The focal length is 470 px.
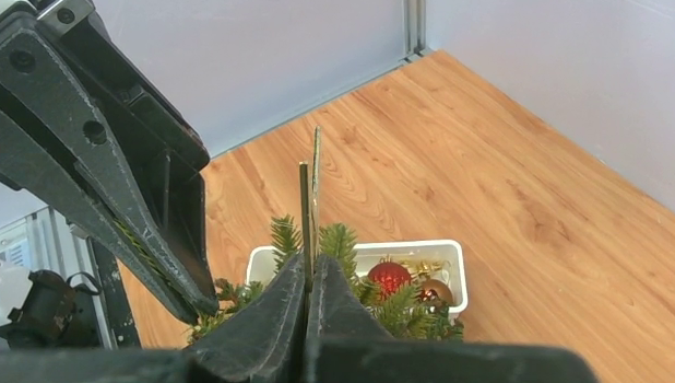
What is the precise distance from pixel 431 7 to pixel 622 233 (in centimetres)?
53.8

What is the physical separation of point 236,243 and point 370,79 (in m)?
0.463

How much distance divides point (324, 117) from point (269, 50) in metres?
0.155

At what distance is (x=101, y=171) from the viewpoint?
6.86 inches

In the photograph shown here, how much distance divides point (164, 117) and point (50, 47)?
0.057 meters

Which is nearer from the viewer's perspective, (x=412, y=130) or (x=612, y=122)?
(x=612, y=122)

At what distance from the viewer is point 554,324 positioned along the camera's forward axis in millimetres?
560

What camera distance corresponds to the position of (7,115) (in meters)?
0.164

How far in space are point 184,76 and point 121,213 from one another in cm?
68.0

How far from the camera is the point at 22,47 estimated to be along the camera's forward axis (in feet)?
0.517

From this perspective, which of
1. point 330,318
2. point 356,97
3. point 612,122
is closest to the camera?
point 330,318

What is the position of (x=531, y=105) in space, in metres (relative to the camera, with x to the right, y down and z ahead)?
(0.323, -0.142, 0.793)

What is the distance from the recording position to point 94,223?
0.577 feet

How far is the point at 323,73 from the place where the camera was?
0.940 metres

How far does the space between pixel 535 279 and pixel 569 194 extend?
0.156 metres

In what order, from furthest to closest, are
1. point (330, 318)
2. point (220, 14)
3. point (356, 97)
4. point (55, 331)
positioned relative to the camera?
point (356, 97)
point (220, 14)
point (55, 331)
point (330, 318)

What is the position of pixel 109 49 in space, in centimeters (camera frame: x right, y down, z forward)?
(-9.6, -5.9, 19.7)

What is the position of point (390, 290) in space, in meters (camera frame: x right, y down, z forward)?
(0.061, 0.115, 0.540)

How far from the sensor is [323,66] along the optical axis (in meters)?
0.928

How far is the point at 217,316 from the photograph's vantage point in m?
0.183

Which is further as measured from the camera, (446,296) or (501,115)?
(501,115)

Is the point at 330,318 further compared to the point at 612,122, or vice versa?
the point at 612,122

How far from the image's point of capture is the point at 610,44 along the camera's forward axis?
611mm
